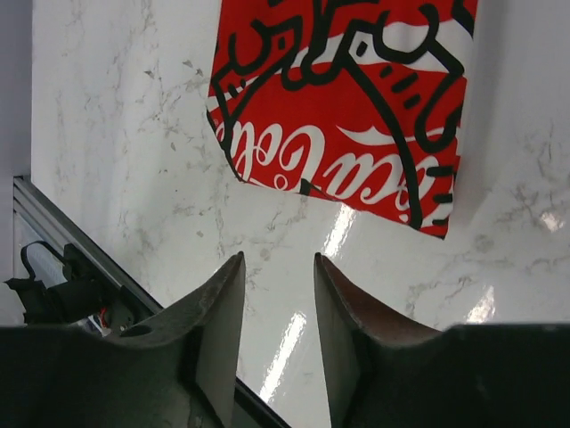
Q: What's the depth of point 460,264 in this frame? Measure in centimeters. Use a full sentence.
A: In this image, the depth of point 460,264 is roughly 25 cm.
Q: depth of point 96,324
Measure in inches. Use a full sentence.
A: From where the picture was taken, point 96,324 is about 22 in away.
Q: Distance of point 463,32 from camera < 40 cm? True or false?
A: True.
